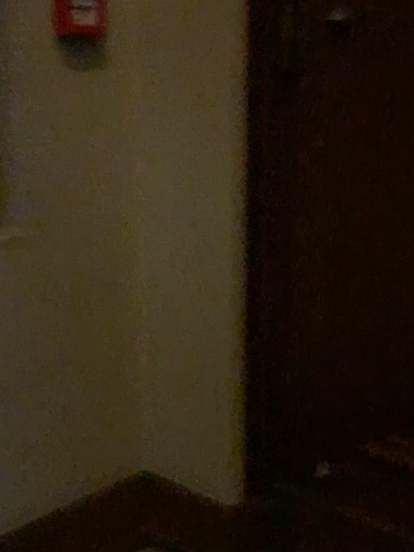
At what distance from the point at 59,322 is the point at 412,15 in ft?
3.62

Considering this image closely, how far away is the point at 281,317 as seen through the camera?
2.19 metres

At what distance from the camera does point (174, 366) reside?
93.3 inches

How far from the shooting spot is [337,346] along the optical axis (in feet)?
6.82

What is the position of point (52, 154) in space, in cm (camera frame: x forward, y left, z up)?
(209, 37, 29)

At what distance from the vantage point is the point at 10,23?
2.02 m

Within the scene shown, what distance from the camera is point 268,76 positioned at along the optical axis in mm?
2060

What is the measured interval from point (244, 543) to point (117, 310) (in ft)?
2.32

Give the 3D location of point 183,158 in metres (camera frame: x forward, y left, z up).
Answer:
(2.22, 0.06, 0.30)

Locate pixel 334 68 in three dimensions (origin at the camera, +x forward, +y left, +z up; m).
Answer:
(1.95, -0.29, 0.47)

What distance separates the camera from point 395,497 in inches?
80.0

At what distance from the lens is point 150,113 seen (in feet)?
7.43

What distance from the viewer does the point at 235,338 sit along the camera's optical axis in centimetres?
221

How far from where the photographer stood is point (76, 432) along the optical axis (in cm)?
229

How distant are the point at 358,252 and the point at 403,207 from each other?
160mm
